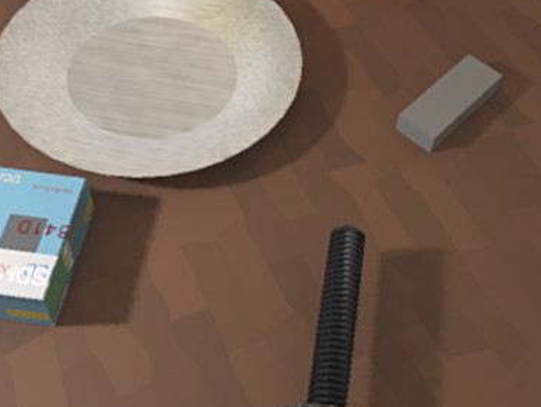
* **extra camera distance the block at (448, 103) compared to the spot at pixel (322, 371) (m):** 0.12
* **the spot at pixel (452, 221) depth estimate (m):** 0.46
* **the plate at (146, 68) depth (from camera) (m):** 0.52
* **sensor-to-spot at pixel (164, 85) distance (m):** 0.51
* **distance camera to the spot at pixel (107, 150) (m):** 0.47
